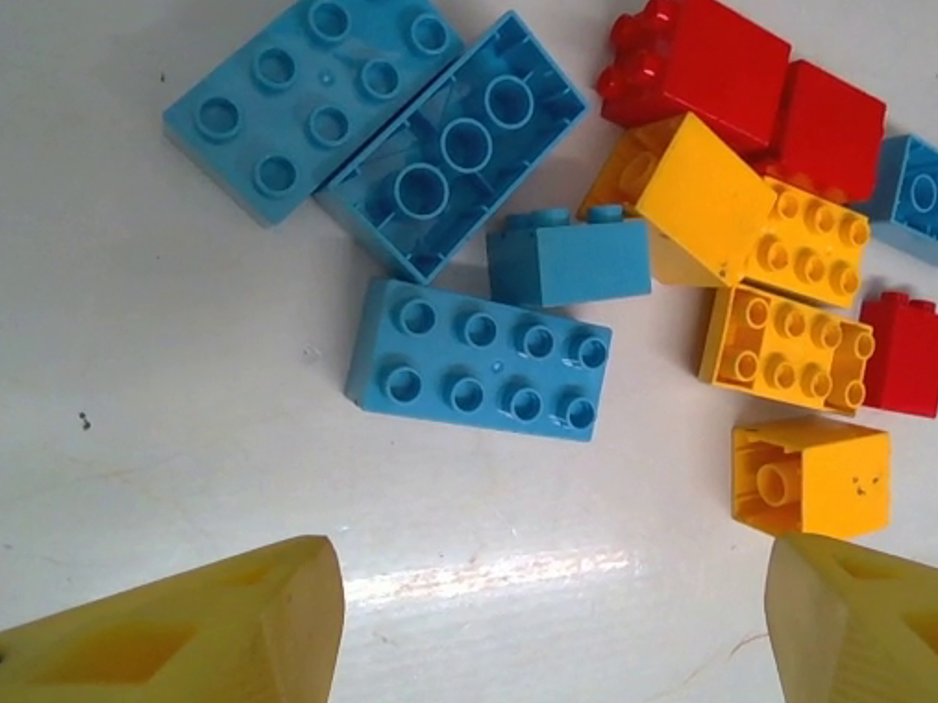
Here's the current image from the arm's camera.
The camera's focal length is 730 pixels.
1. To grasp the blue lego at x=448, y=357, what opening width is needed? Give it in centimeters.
3.1 centimeters
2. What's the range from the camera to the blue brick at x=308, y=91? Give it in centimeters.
16.0 centimeters
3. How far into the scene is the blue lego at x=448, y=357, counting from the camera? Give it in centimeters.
17.7 centimeters
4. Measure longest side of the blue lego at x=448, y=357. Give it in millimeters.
65 millimeters
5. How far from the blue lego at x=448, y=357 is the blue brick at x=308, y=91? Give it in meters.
0.069 meters
